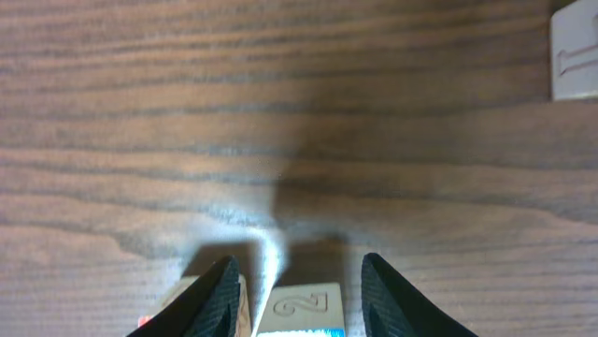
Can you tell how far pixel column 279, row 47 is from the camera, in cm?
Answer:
around 11.9 centimetres
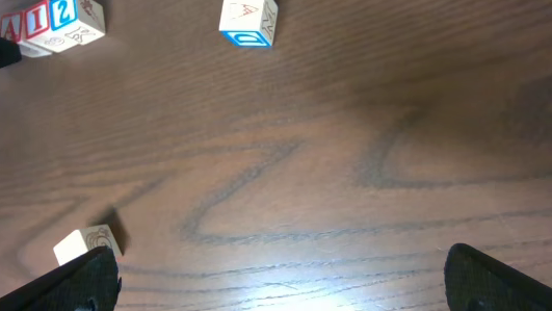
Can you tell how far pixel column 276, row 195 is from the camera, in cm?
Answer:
around 23.6 centimetres
